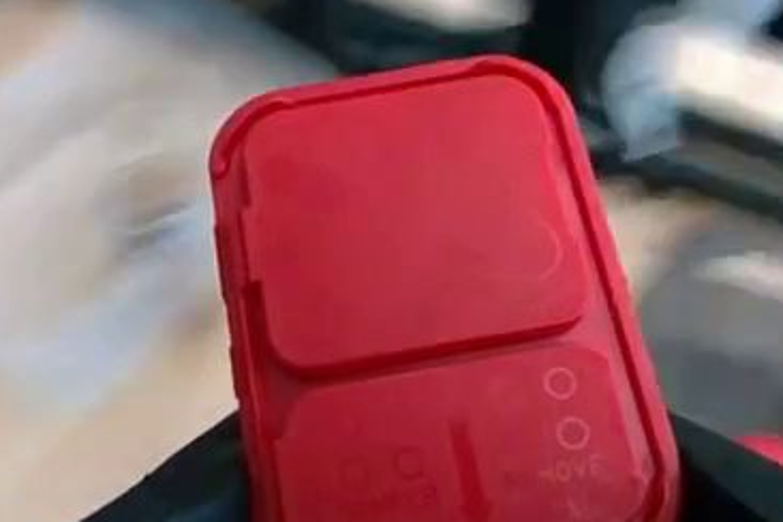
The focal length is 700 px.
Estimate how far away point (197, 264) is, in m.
0.36
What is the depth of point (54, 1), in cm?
45.0
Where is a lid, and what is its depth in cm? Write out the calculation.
Position in the image: (420, 289)
Edges: (232, 373), (630, 301)
Size in pixels = √((630 − 232)² + (373 − 301)²) = 404 px
True size ≈ 4.9 cm
Distance = focal length × true size ÷ size in pixels = 700 × 4.9 ÷ 404 = 8.5 cm
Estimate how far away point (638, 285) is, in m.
0.41
